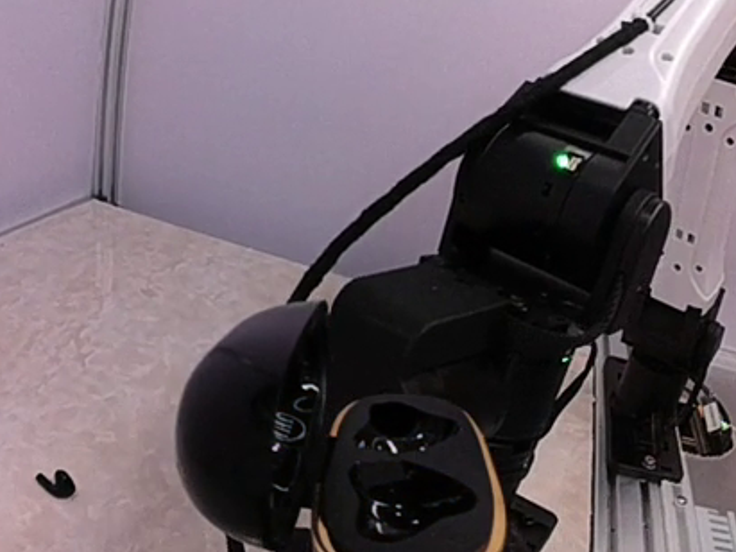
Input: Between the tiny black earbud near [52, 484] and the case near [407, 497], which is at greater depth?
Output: tiny black earbud
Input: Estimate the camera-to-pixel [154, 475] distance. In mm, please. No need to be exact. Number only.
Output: 413
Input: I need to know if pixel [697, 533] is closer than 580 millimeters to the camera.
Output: Yes
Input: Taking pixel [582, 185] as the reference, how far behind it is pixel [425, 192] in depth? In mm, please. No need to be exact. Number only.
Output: 557
